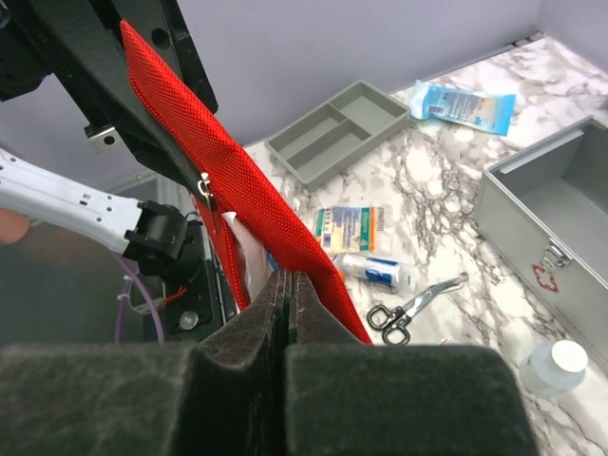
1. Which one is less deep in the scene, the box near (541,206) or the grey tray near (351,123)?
The nearer one is the box.
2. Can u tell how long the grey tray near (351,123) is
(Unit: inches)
That's around 9.2 inches.
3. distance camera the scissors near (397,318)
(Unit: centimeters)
About 49.0 centimeters from the camera.
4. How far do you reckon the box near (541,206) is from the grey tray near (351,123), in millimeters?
Looks like 335 millimeters.
